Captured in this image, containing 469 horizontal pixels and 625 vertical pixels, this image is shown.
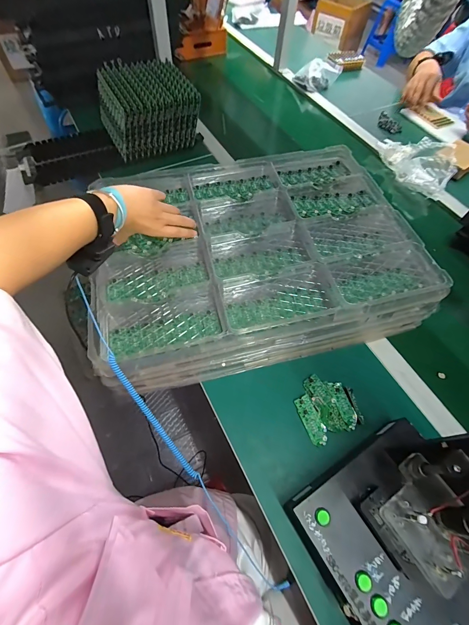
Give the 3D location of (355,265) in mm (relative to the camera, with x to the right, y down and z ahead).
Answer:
(211, -81, 491)

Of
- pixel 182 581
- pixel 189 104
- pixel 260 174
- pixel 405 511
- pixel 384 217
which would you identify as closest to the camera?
pixel 182 581

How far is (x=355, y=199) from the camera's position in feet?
1.837

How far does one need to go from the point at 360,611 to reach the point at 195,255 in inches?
19.95

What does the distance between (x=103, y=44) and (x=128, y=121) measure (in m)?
0.374

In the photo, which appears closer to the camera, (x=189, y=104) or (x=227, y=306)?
(x=227, y=306)

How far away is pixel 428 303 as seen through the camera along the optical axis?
45.7 cm

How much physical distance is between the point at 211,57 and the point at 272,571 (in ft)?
5.224

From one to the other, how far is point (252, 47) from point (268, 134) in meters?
0.285

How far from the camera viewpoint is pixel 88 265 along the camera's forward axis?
366mm

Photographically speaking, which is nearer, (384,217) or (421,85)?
(384,217)

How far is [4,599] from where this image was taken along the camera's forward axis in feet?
0.430

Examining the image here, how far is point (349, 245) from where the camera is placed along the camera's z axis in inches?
20.16

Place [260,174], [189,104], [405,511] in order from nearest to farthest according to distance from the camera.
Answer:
[405,511] → [260,174] → [189,104]

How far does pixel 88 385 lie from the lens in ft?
2.927

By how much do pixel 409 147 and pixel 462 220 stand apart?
283 mm

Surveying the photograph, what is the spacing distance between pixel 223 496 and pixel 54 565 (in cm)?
48.9

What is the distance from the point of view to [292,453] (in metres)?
0.426

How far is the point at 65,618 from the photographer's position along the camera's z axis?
148mm

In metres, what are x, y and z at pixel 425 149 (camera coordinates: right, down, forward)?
(0.520, -0.445, 0.767)

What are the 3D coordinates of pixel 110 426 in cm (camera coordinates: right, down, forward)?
(-38.9, 35.6, 88.1)

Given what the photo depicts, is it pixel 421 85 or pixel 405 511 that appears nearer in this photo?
pixel 405 511

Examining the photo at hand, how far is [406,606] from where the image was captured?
307mm
